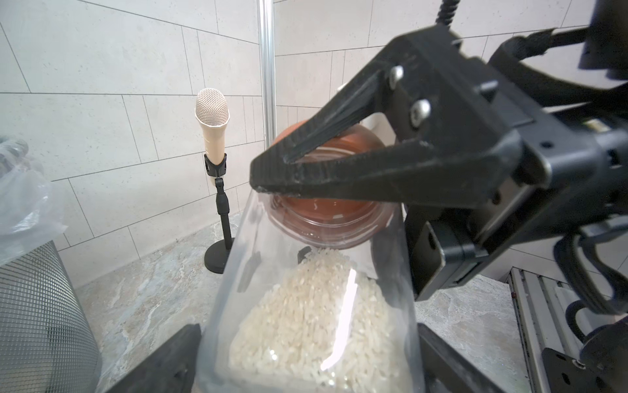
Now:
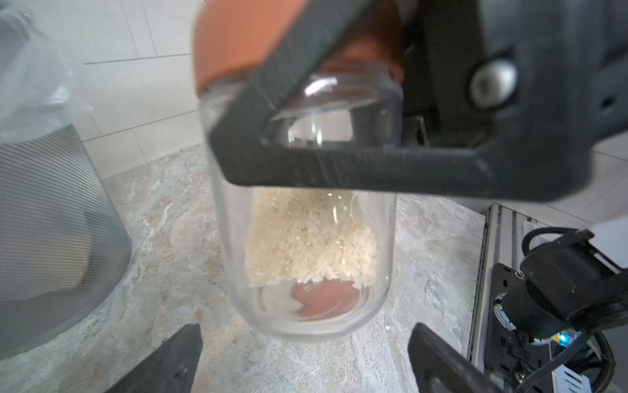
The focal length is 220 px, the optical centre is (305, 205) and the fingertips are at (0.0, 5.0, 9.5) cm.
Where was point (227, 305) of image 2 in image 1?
out of view
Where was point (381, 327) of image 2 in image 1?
out of view
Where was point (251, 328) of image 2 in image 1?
out of view
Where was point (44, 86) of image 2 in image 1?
[16, 213]
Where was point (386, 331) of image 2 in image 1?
out of view
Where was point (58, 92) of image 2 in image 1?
[26, 220]
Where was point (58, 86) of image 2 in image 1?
[28, 213]
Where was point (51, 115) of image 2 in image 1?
[13, 243]
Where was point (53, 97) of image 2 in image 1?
[19, 225]
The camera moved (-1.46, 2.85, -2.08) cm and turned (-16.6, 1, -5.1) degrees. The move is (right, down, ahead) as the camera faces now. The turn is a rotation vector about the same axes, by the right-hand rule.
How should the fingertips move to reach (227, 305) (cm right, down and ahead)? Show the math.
In image 1: out of view, so can't triangulate
Depth ≈ 30.9 cm
Right of the camera ≈ -10.9 cm
Down from the camera ≈ 13.0 cm
From the fingertips = (right, down, depth) − fingertips = (-10.9, 13.0, 30.9) − (0.0, 5.0, 9.5) = (-10.9, 8.0, 21.4) cm
Between the fingers? no
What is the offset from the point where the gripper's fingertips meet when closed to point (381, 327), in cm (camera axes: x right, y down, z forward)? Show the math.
In image 1: out of view, so can't triangulate
Depth ≈ 31.2 cm
Right of the camera ≈ 10.8 cm
Down from the camera ≈ 16.1 cm
From the fingertips = (right, down, depth) − fingertips = (10.8, 16.1, 31.2) − (0.0, 5.0, 9.5) = (10.8, 11.1, 21.7) cm
Between the fingers? no
